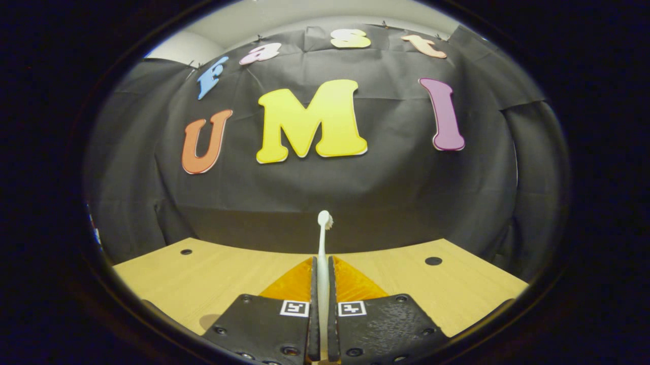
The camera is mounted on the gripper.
Are the camera and the point at [261, 232] separated by more than 0.8 m?
1) Yes
2) No
Answer:
2
Find the depth of the point at [329, 71].
1) 0.173 m
2) 0.273 m
3) 0.432 m
Answer:
3
How far is it from the point at [329, 71] over to the point at [348, 116]?
1) 0.955 m
2) 0.473 m
3) 0.234 m
4) 0.116 m
Answer:
3
For this image, determine the depth of the point at [440, 112].
1) 1.085 m
2) 0.754 m
3) 0.364 m
4) 0.524 m
Answer:
3
Quick one: depth of the point at [249, 200]?
1) 0.146 m
2) 0.217 m
3) 0.321 m
4) 0.476 m
Answer:
4
